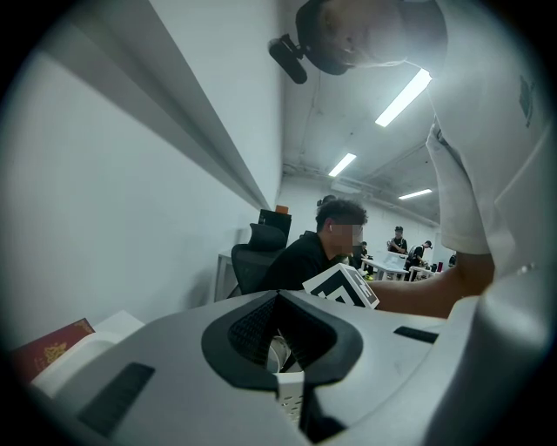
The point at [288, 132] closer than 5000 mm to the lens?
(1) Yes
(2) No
1

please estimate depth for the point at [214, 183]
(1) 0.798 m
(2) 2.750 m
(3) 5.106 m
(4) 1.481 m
1

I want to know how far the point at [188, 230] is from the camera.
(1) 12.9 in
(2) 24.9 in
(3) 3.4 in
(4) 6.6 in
2

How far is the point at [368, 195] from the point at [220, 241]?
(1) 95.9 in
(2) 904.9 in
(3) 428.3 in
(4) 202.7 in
4

